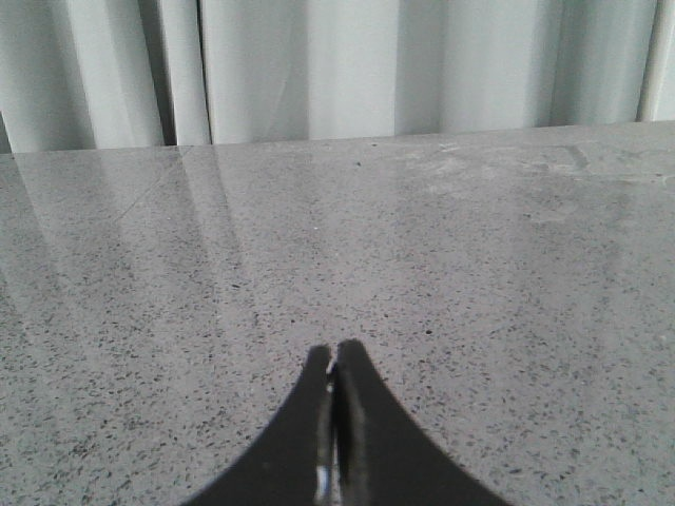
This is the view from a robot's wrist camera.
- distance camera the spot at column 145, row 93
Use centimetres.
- 64 centimetres
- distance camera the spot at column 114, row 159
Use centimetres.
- 61 centimetres
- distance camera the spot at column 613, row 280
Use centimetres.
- 31 centimetres
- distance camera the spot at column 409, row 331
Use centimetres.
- 27 centimetres
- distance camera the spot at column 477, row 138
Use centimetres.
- 61 centimetres
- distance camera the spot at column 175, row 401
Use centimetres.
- 24 centimetres
